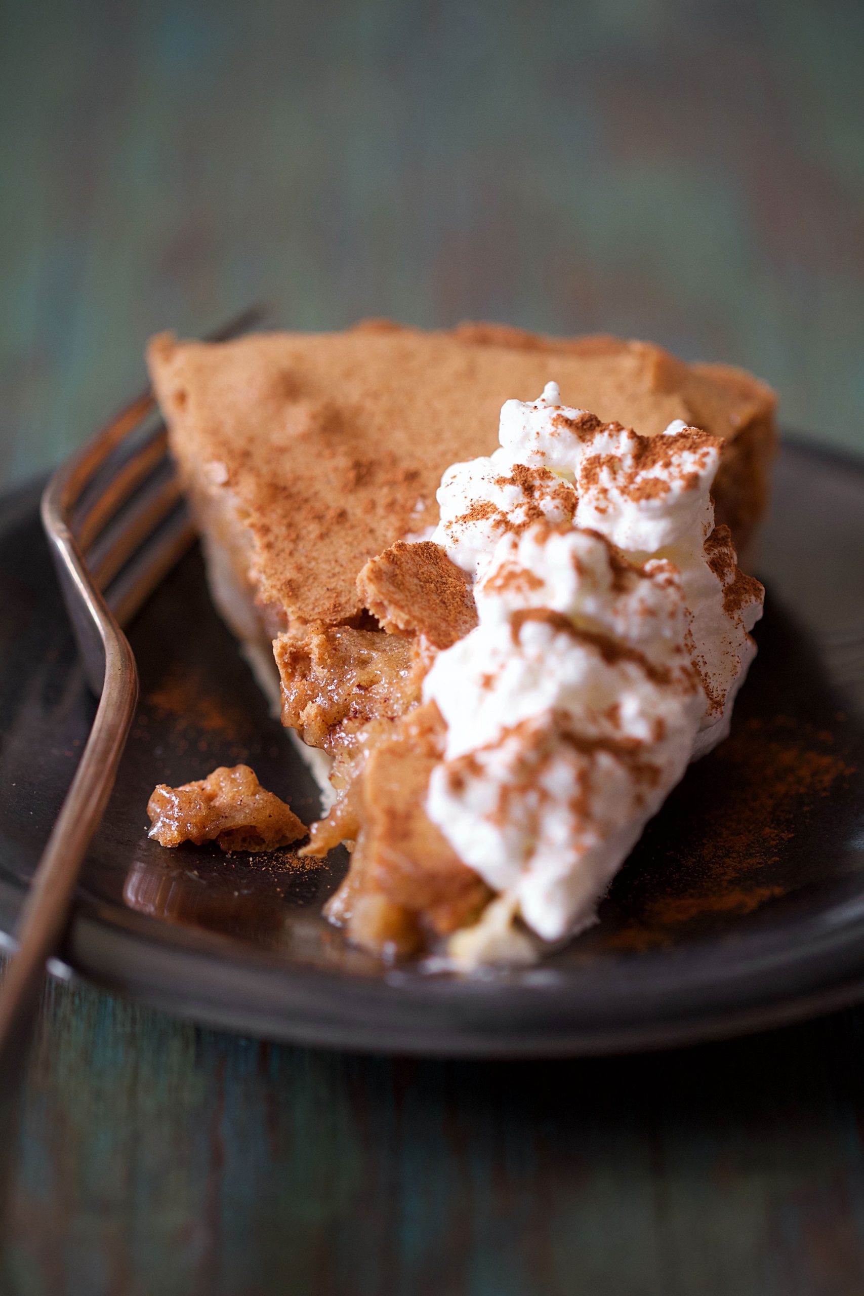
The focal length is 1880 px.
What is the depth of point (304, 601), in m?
0.29
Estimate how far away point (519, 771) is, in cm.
23.7
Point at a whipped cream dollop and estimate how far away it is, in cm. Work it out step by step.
Position in the image: (579, 651)
Opposite edges: (540, 935), (614, 425)
Size in pixels = √((614 − 540)² + (935 − 425)²) = 515 px
Real size ≈ 6.8 cm
Depth = focal length × real size / size in pixels = 1880 × 6.8 / 515 = 24.8 cm
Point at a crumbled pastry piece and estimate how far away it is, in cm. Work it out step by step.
Position in the image: (223, 813)
Opposite edges: (147, 808), (303, 824)
Size in pixels = √((303 − 147)² + (824 − 808)²) = 157 px
Real size ≈ 2.3 cm
Depth = focal length × real size / size in pixels = 1880 × 2.3 / 157 = 27.5 cm
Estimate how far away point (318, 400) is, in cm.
32.8
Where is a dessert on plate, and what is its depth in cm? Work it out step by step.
Position in the image: (476, 596)
Opposite edges: (393, 327), (579, 928)
Size in pixels = √((579 − 393)² + (928 − 327)²) = 629 px
Real size ≈ 9.0 cm
Depth = focal length × real size / size in pixels = 1880 × 9.0 / 629 = 26.9 cm
